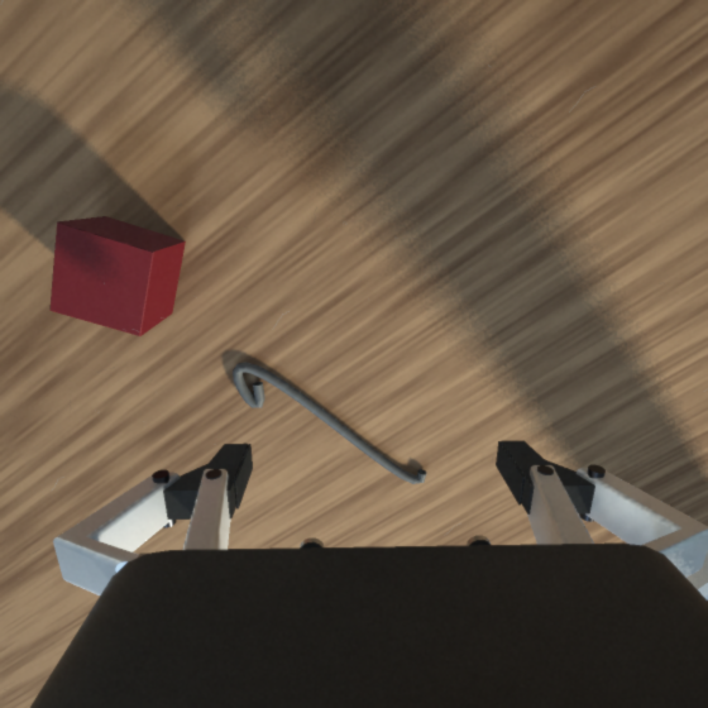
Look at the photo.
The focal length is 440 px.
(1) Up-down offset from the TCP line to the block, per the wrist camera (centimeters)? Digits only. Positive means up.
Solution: +6
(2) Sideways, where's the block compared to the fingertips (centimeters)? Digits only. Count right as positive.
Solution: -10
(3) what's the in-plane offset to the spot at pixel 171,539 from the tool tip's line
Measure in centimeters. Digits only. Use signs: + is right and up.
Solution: -11, -10
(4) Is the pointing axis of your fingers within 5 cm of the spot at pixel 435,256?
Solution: no
